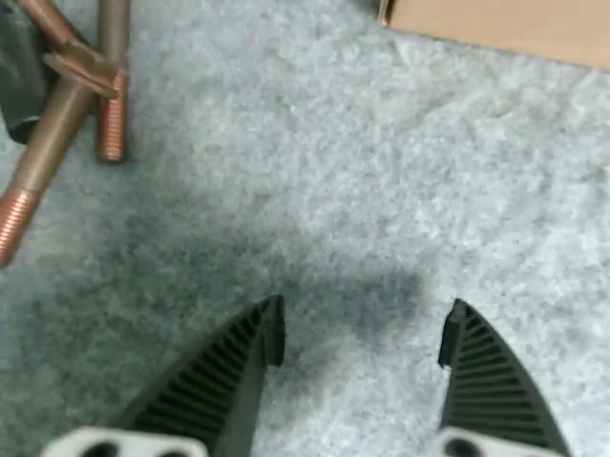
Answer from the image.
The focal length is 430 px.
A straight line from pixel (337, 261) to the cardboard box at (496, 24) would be 3.4 in long.
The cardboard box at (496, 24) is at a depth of 5.1 in.
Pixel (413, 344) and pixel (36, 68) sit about 5.5 in from each other.
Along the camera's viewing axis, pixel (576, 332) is 5.0 in out.
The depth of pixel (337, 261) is 5.2 in.
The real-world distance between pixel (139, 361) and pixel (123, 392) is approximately 0.4 in.
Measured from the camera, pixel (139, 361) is 5.0 in away.
